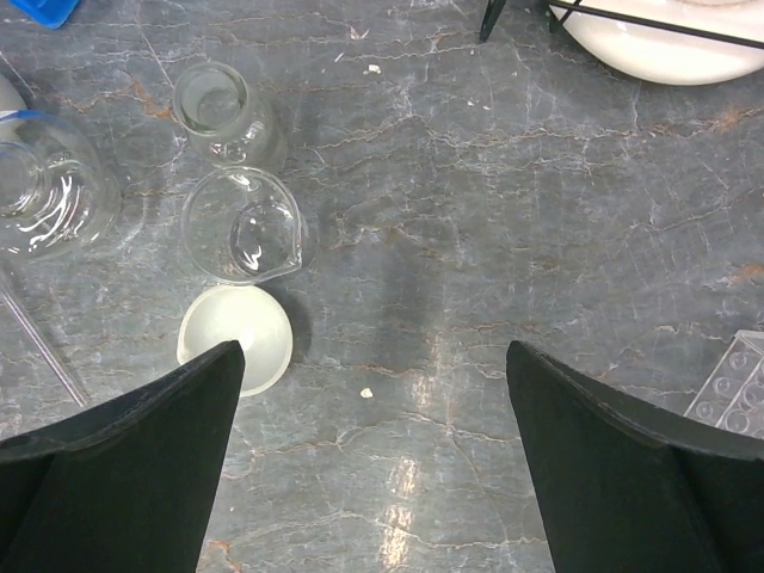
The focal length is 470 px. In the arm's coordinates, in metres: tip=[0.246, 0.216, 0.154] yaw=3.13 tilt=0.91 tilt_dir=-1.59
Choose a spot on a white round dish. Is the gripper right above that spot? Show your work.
White round dish: at (244, 315)
Where the gripper would land: (374, 331)
Gap right in the image ≈ -0.075 m
Gap up in the image ≈ 0.010 m
Image right, in the arm's axes = (cos(yaw), sin(yaw)) = (cos(3.13), sin(3.13)) = (-1.000, 0.012)
Image up, in the arm's axes = (-sin(yaw), cos(yaw)) = (-0.012, -1.000)
Move = gap right * image right + gap up * image up = -0.075 * (-1.000, 0.012) + 0.010 * (-0.012, -1.000) = (0.075, -0.011) m
Target = tip + move = (0.246, 0.216) + (0.075, -0.011) = (0.321, 0.205) m
Length of the move = sqrt(0.075^2 + (-0.011)^2) = 0.076 m
Lined up (within 0.02 m)? 0.076 >= 0.02, so no
